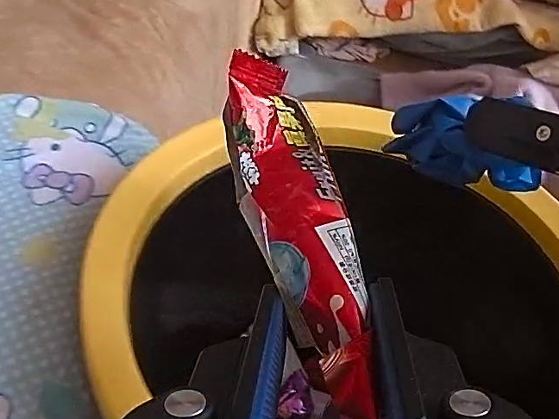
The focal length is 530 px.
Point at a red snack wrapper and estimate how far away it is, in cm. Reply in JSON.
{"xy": [285, 179], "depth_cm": 12.5}
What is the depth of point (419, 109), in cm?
22.3
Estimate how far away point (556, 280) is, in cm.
28.4
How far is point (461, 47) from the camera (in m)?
0.82
